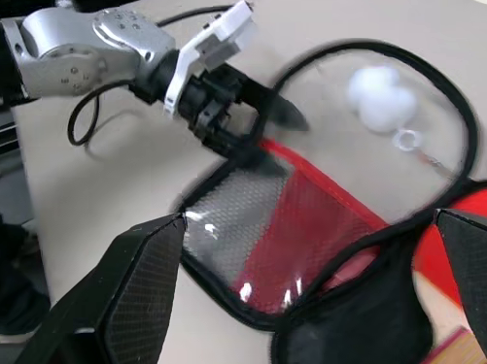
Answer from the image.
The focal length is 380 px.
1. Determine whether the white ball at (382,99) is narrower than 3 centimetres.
no
